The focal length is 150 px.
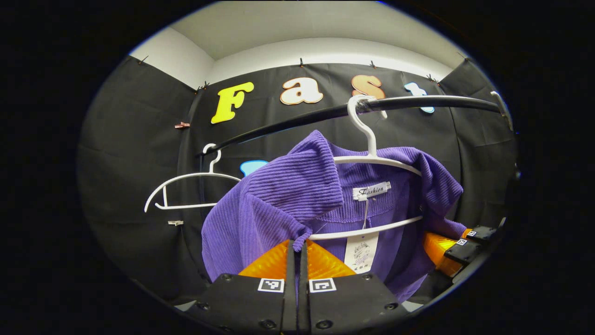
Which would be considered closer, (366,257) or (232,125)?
(366,257)

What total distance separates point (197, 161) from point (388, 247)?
0.982 metres

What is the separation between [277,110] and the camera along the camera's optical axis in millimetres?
725

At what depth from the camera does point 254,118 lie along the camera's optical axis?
73.8cm

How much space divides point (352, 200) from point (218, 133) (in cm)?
84.8

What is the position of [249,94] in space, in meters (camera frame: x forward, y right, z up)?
(0.764, -0.297, 0.528)

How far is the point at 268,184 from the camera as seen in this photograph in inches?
5.13

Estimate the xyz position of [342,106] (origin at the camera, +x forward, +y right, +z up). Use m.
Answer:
(0.168, 0.057, 0.093)

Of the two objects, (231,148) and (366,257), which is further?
(231,148)

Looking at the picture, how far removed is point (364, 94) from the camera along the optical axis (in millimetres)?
654

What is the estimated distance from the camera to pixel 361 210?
0.561 ft

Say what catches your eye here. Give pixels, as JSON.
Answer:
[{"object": "white hanger", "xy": [371, 157]}, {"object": "black rail", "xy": [418, 102]}]

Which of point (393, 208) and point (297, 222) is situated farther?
point (393, 208)

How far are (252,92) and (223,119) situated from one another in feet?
0.838

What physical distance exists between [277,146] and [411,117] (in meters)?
0.760

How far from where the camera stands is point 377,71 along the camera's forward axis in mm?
650

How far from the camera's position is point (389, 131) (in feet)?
2.027

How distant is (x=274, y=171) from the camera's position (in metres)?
0.133
